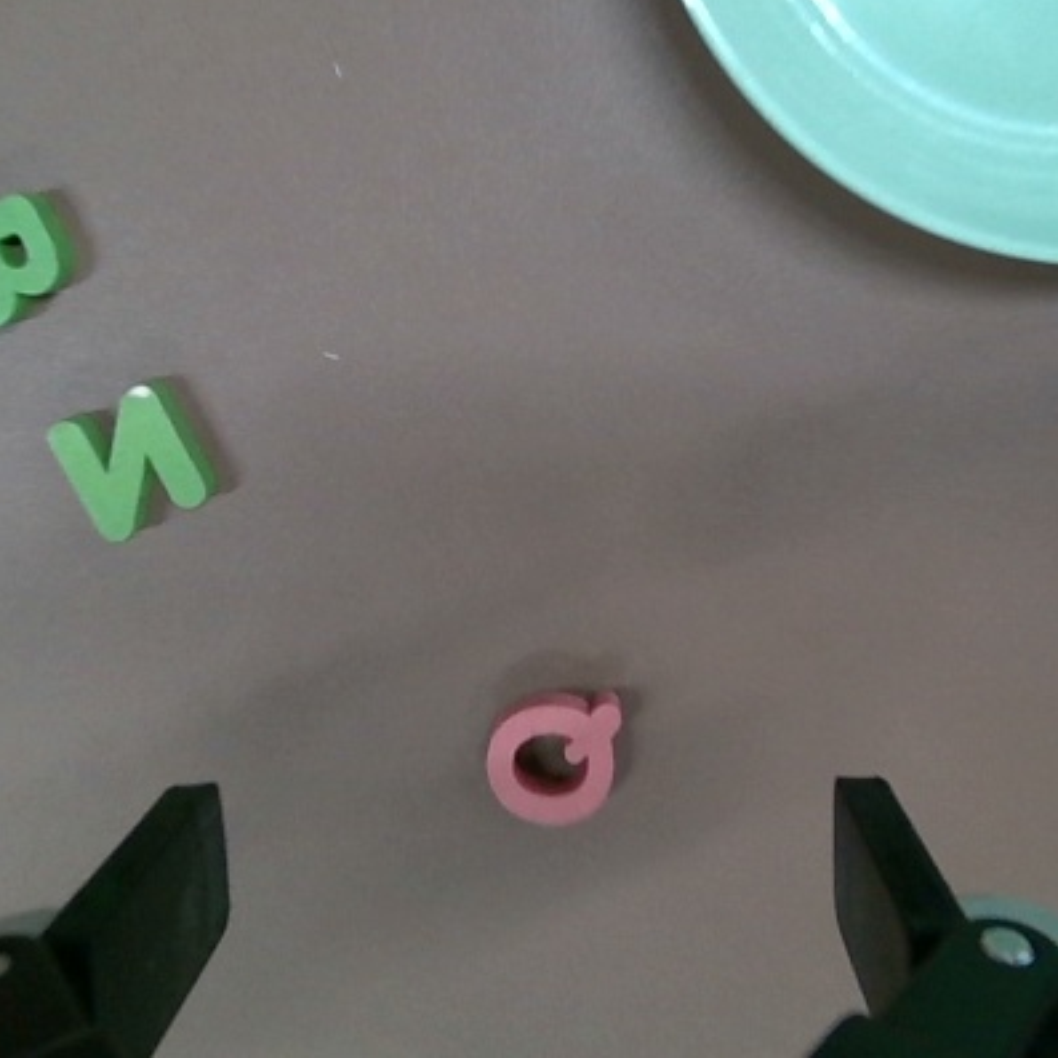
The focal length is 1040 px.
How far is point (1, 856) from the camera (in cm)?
27.6
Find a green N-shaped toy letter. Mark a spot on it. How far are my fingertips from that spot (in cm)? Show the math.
Where the fingertips would meet: pixel (529, 798), depth ≈ 16.4 cm
Green N-shaped toy letter: pixel (155, 443), depth ≈ 24.3 cm
Ahead = object depth - fingertip depth = 24.3 - 16.4 = 7.9 cm
Right of the fingertips ≈ -9.3 cm
Down from the fingertips ≈ -5.5 cm
Straight-line distance = sqrt(ahead^2 + right^2 + down^2) = sqrt(7.9^2 + (-9.3)^2 + (-5.5)^2) = 13.4 cm
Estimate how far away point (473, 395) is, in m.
0.247
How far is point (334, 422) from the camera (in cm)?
24.9
